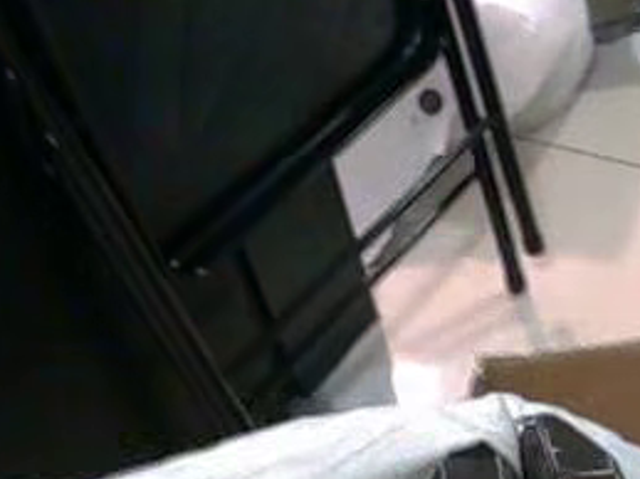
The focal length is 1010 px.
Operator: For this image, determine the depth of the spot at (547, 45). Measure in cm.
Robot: 122.4
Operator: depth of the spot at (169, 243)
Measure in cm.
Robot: 79.5
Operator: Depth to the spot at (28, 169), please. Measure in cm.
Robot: 70.4
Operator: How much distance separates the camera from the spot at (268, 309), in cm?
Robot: 97.2
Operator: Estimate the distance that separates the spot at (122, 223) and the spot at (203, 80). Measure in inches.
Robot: 5.4
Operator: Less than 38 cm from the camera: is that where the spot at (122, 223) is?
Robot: No
